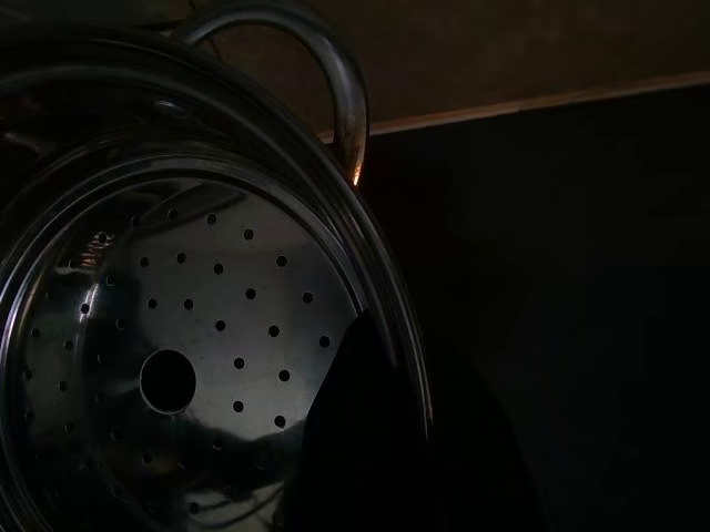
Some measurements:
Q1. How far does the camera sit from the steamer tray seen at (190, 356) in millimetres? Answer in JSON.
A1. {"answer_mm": 175}

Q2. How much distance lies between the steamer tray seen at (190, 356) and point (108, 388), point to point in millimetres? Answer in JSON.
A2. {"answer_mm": 46}

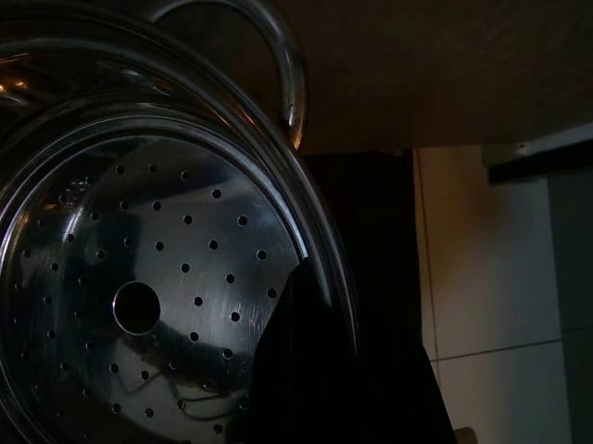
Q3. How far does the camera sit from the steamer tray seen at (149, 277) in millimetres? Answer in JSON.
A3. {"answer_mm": 164}

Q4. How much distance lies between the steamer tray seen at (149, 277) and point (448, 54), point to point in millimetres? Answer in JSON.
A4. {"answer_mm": 230}

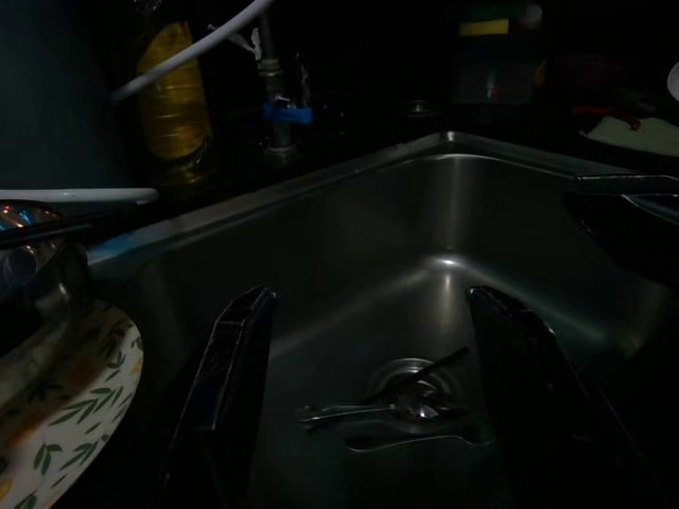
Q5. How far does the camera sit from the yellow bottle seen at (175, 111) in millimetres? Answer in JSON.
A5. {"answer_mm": 455}

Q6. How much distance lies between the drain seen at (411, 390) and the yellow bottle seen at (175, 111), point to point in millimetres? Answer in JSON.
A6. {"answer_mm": 405}

